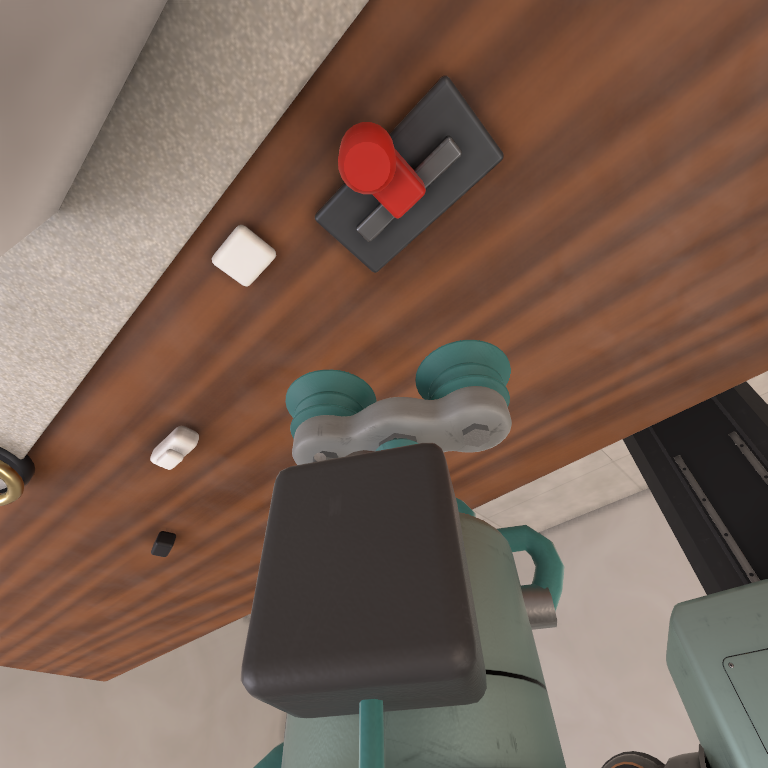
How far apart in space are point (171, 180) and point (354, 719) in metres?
0.258

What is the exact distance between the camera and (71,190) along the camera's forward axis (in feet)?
0.779

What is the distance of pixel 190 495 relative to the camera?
0.463 m

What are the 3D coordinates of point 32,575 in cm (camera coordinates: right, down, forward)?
(-47.5, 25.9, 58.6)

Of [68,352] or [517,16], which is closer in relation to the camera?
[517,16]

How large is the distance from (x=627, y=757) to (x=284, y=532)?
0.657m

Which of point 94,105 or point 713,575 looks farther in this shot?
point 713,575

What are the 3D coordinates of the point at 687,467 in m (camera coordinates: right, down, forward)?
(0.521, 0.143, 0.745)

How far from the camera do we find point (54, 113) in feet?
0.516

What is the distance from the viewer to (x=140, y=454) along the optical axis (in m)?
0.412

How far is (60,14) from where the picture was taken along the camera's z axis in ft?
0.392

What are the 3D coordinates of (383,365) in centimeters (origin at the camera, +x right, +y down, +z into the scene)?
(0.0, -1.5, 34.3)

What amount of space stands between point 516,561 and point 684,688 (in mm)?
1735

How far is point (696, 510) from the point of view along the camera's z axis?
70.6cm

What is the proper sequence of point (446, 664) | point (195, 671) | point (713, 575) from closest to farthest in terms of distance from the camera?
point (446, 664), point (713, 575), point (195, 671)

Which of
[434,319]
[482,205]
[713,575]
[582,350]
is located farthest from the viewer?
[713,575]

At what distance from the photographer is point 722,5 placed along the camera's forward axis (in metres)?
0.198

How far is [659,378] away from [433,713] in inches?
14.69

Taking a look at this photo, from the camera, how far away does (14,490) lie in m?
0.399

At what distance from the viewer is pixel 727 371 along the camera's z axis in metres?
0.358

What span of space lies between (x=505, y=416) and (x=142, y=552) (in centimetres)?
57.9

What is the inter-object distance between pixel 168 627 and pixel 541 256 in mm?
825
